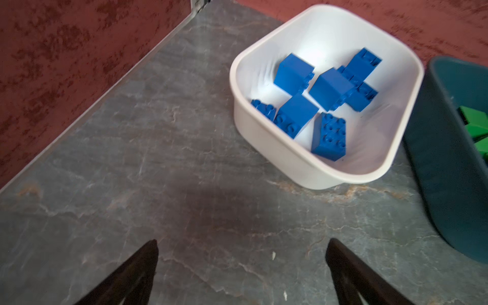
need to line up on the teal container at [436, 130], how much each way
Roughly is fine.
Right: 22 cm / up: 2 cm
need to line up on the blue brick at [293, 74], how much each way
Roughly is fine.
Right: 7 cm / up: 7 cm
need to line up on the white container at [326, 34], how much each way
Roughly is fine.
Right: 14 cm / up: 12 cm
need to line up on the blue lego at [299, 110], how much each way
Roughly is fine.
Right: 7 cm / up: 4 cm
how much further does the gripper need to advance to be level with the white container at [326, 34]
Roughly is fine.
25 cm
